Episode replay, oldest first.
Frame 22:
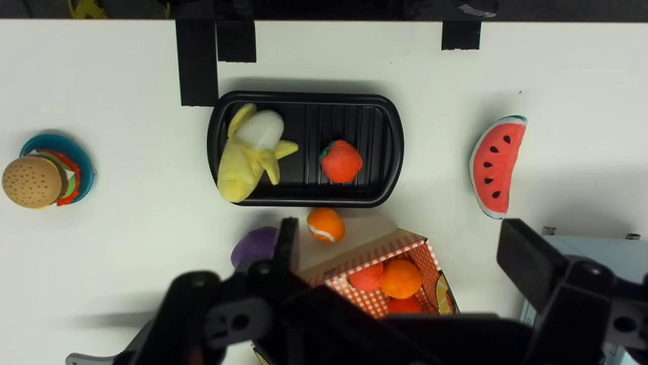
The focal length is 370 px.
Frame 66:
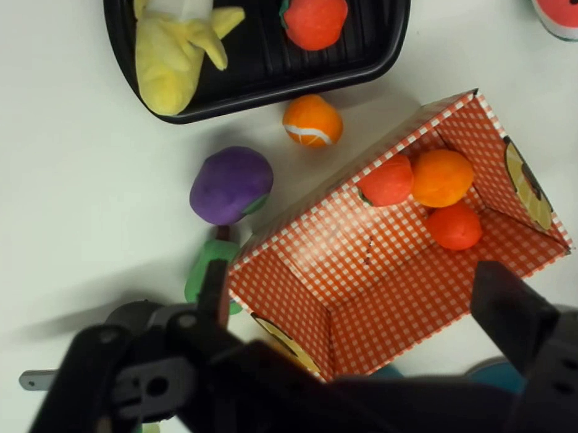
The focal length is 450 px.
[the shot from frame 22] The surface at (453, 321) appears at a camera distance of 9.5 centimeters.
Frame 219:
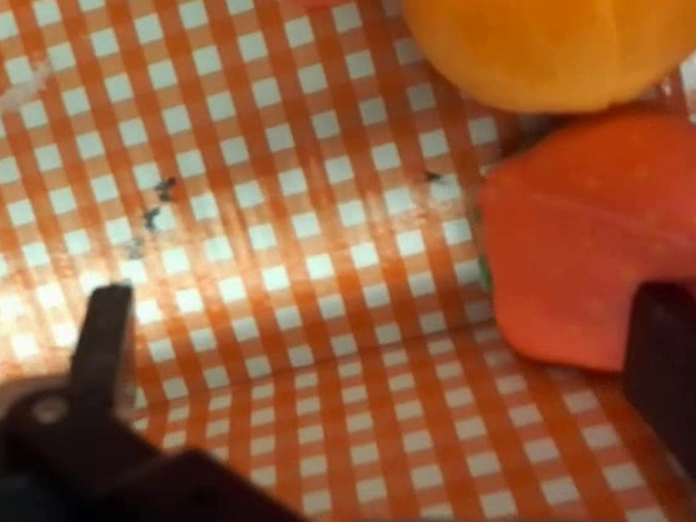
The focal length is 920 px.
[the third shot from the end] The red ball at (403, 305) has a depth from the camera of 53.8 centimeters.
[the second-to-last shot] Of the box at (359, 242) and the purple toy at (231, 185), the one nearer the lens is the purple toy.
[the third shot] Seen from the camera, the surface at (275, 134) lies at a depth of 21.6 centimeters.
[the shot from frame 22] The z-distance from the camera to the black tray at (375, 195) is 51.4 centimeters.
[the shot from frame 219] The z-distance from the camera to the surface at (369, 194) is 22.2 centimeters.
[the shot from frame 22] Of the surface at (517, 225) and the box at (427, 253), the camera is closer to the surface at (517, 225).
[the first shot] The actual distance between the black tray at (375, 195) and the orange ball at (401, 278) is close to 12.1 centimeters.
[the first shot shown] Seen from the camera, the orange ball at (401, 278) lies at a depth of 51.7 centimeters.
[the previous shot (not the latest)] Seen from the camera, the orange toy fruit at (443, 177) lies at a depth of 42.8 centimeters.
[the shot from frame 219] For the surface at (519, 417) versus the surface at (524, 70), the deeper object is the surface at (519, 417).
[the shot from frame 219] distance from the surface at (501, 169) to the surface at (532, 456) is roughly 5.6 centimeters
